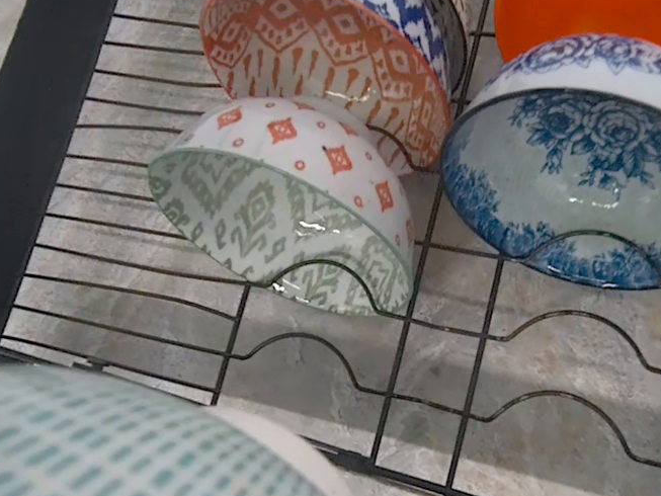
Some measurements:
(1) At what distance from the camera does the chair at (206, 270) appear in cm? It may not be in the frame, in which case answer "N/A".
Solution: N/A
